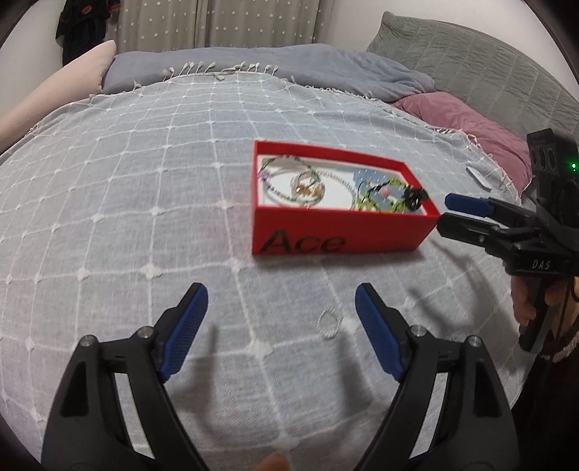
<question>In this image, which is closer: pixel x=224, y=414 or the blanket at x=127, y=188? Tell me briefly.</question>
<answer>Pretty sure it's pixel x=224, y=414.</answer>
<question>what depth is pixel x=369, y=267 at
(in meters) Tell me briefly.</question>
<answer>Looks like 0.194 metres.</answer>
<question>For this photo, is pixel x=363, y=347 or pixel x=129, y=126 closer to the camera? Tell me briefly.</question>
<answer>Pixel x=363, y=347, I think.</answer>
<question>Pixel x=152, y=234 — depth? (in meters) Tell me briefly.</question>
<answer>Pixel x=152, y=234 sits about 0.180 metres away.</answer>
<question>I want to know how far pixel x=359, y=66 is from the camera. (in meters) Tell me briefly.</question>
<answer>Around 0.911 metres.</answer>
<question>need distance pixel x=359, y=66 to the blanket at x=127, y=188
(in meters) Tell me briefly.</question>
<answer>Somewhere around 1.238 metres.</answer>
<question>Checking: how far is pixel x=129, y=126 from pixel x=369, y=267? (in meters) Tell me briefly.</question>
<answer>Roughly 0.453 metres.</answer>
<question>Report the point-to-point distance between pixel x=152, y=234 and pixel x=398, y=361. (in meters) Tell me briefly.</question>
<answer>Just about 0.203 metres.</answer>
